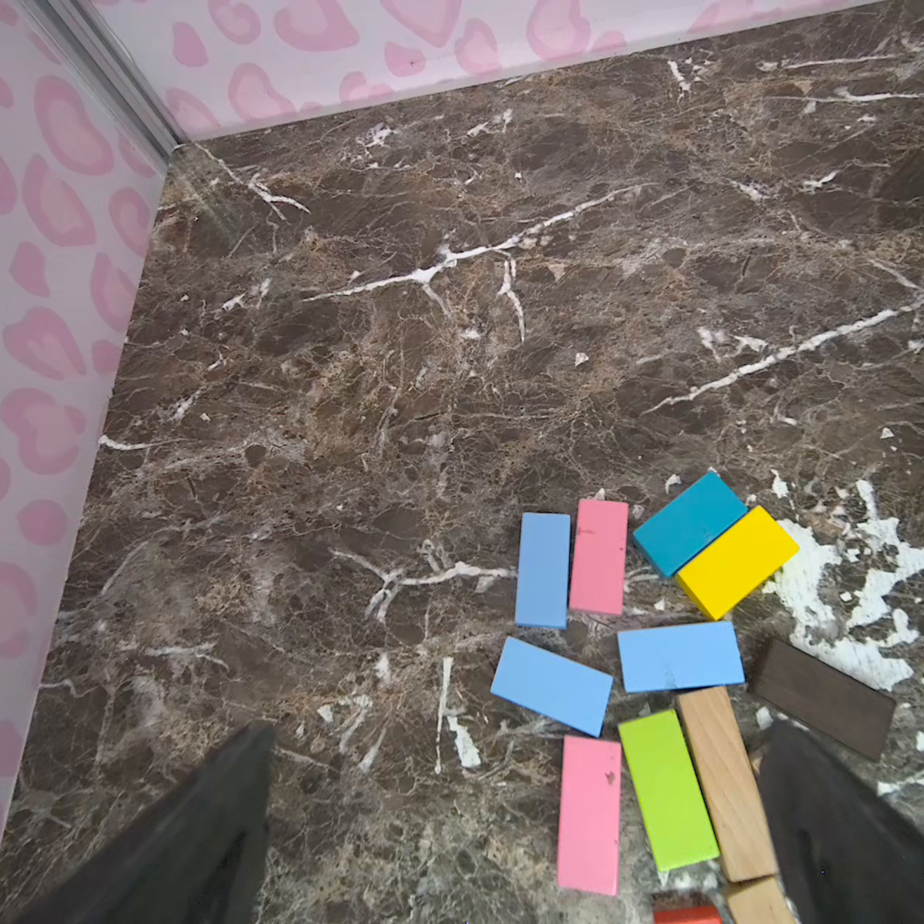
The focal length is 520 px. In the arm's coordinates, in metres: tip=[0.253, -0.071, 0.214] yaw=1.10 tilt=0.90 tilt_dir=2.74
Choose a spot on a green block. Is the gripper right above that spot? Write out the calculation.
Green block: pixel (667, 791)
Going straight down, the gripper lands at: (551, 726)
Gap right in the image ≈ 0.055 m
Gap up in the image ≈ -0.027 m
Image right, in the arm's axes = (cos(yaw), sin(yaw)) = (cos(1.10), sin(1.10)) = (0.454, 0.891)
Image up, in the arm's axes = (-sin(yaw), cos(yaw)) = (-0.891, 0.454)
Move = gap right × image right + gap up × image up = 0.055 × (0.454, 0.891) + (-0.027) × (-0.891, 0.454) = (0.049, 0.037) m
Goal = tip + move = (0.253, -0.071) + (0.049, 0.037) = (0.302, -0.034) m
Length of the move = √(0.049² + 0.037²) = 0.061 m
Lined up (within 0.02 m)? 0.061 ≥ 0.02, so no
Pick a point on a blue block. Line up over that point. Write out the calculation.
Blue block: pixel (542, 569)
Going straight down, the gripper lands at: (551, 726)
Gap right in the image ≈ -0.003 m
Gap up in the image ≈ 0.076 m
Image right, in the arm's axes = (cos(yaw), sin(yaw)) = (cos(1.10), sin(1.10)) = (0.454, 0.891)
Image up, in the arm's axes = (-sin(yaw), cos(yaw)) = (-0.891, 0.454)
Move = gap right × image right + gap up × image up = -0.003 × (0.454, 0.891) + 0.076 × (-0.891, 0.454) = (-0.069, 0.032) m
Goal = tip + move = (0.253, -0.071) + (-0.069, 0.032) = (0.184, -0.039) m
Length of the move = √((-0.069)² + 0.032²) = 0.076 m
Already lined up (within 0.02 m)? 0.076 ≥ 0.02, so no
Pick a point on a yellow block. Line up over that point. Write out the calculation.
Yellow block: pixel (738, 560)
Going straight down, the gripper lands at: (551, 726)
Gap right in the image ≈ 0.105 m
Gap up in the image ≈ 0.076 m
Image right, in the arm's axes = (cos(yaw), sin(yaw)) = (cos(1.10), sin(1.10)) = (0.454, 0.891)
Image up, in the arm's axes = (-sin(yaw), cos(yaw)) = (-0.891, 0.454)
Move = gap right × image right + gap up × image up = 0.105 × (0.454, 0.891) + 0.076 × (-0.891, 0.454) = (-0.020, 0.128) m
Goal = tip + move = (0.253, -0.071) + (-0.020, 0.128) = (0.233, 0.057) m
Length of the move = √((-0.020)² + 0.128²) = 0.130 m
Already lined up (within 0.02 m)? 0.130 ≥ 0.02, so no
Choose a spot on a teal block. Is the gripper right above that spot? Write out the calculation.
Teal block: pixel (688, 524)
Going straight down, the gripper lands at: (551, 726)
Gap right in the image ≈ 0.081 m
Gap up in the image ≈ 0.096 m
Image right, in the arm's axes = (cos(yaw), sin(yaw)) = (cos(1.10), sin(1.10)) = (0.454, 0.891)
Image up, in the arm's axes = (-sin(yaw), cos(yaw)) = (-0.891, 0.454)
Move = gap right × image right + gap up × image up = 0.081 × (0.454, 0.891) + 0.096 × (-0.891, 0.454) = (-0.049, 0.116) m
Goal = tip + move = (0.253, -0.071) + (-0.049, 0.116) = (0.204, 0.045) m
Length of the move = √((-0.049)² + 0.116²) = 0.126 m
Lined up (within 0.02 m)? 0.126 ≥ 0.02, so no
